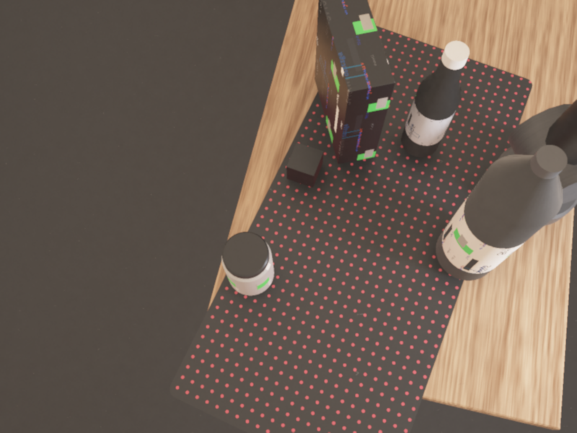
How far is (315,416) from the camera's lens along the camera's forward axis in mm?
781

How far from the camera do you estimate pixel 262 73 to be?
193.9cm

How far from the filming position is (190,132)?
1.86 m

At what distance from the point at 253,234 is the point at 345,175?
0.21 metres

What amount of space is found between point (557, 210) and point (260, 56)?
4.886 ft

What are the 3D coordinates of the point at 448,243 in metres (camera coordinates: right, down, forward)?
(0.219, 0.037, 0.790)

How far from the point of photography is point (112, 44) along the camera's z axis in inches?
78.34

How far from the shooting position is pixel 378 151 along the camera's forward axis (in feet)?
3.02

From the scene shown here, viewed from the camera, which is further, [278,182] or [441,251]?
[278,182]

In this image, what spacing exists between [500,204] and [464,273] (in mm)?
212

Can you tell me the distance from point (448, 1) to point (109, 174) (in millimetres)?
1186

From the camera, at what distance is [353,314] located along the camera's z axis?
82.9cm

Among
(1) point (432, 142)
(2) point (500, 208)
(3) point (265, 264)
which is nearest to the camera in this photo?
(2) point (500, 208)

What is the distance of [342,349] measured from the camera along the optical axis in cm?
81.2

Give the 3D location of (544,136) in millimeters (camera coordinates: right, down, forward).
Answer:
(336, -106, 761)

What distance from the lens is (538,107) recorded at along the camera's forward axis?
0.95m

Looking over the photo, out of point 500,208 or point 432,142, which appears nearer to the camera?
point 500,208
